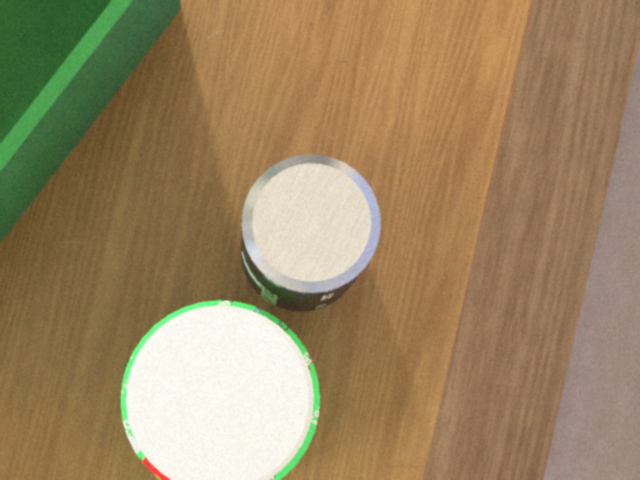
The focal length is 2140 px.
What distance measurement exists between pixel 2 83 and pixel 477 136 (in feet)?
0.69

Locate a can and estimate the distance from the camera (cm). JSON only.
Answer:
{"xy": [308, 231], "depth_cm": 81.1}

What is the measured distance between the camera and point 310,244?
0.81 m

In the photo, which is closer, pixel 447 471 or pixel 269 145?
pixel 269 145

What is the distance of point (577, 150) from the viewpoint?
6.228 feet

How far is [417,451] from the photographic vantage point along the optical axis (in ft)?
3.08

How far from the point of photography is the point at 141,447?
2.628 ft

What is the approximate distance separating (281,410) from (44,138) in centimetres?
15.4

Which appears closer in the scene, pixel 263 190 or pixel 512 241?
pixel 263 190

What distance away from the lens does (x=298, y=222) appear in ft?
2.66

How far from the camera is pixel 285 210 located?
811mm

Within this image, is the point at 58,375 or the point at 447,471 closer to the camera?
the point at 58,375

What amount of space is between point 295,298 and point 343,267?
4.9 cm

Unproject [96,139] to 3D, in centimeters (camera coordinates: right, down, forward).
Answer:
(-9.9, -4.4, 94.5)

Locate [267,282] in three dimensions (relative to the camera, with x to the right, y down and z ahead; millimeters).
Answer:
(-20, 17, 835)

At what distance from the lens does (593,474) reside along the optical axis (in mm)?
1620

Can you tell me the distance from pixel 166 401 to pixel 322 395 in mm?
150

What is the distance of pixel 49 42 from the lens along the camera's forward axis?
3.101 ft
